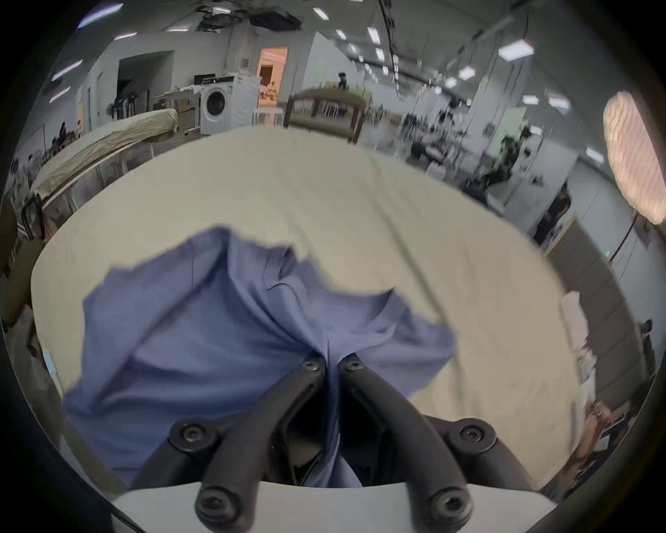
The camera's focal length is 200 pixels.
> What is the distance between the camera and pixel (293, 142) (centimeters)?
Approx. 66.4 centimeters.
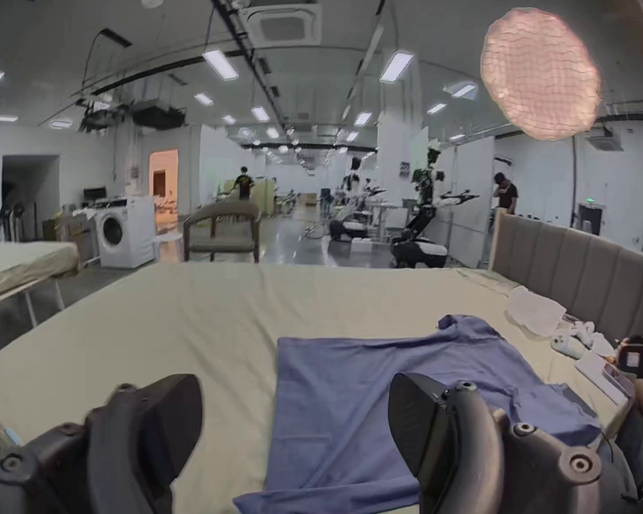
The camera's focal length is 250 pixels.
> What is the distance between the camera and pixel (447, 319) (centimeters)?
Approx. 66.9 centimeters.
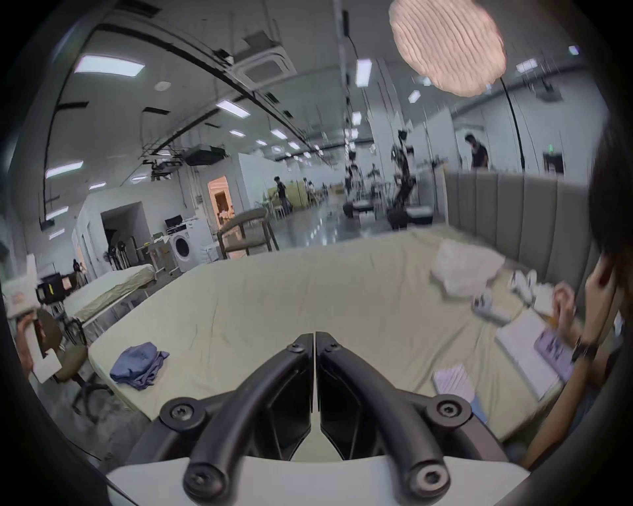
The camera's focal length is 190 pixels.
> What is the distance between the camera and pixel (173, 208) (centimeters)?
Approx. 648.1 centimeters.
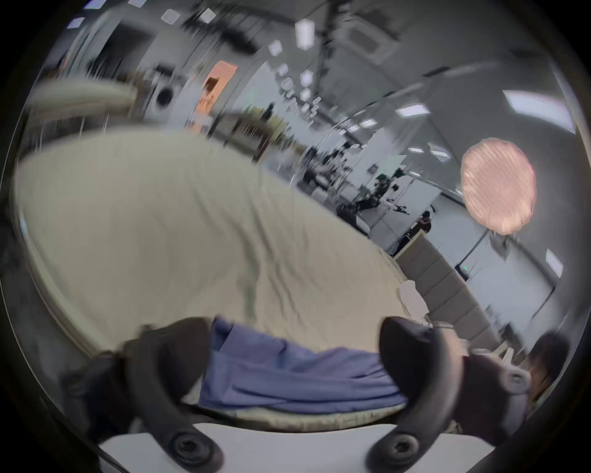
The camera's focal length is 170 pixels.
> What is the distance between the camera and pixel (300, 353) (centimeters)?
Approx. 25.0 centimeters.
